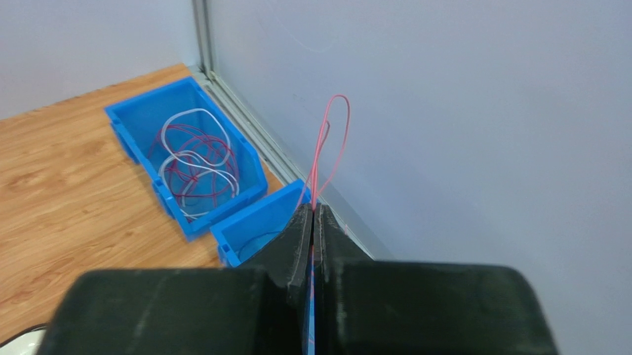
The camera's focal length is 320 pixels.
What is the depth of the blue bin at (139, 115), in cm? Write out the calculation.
Real size ≈ 14.9 cm
Edge pixels: (149, 175), (229, 121)
Size in the image = √((229 − 149)² + (175 − 121)²) = 97 px
Distance = focal length × real size ÷ size in the image = 320 × 14.9 ÷ 97 = 49.2 cm
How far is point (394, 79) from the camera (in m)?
0.37
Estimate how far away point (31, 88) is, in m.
0.57
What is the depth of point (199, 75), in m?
0.75
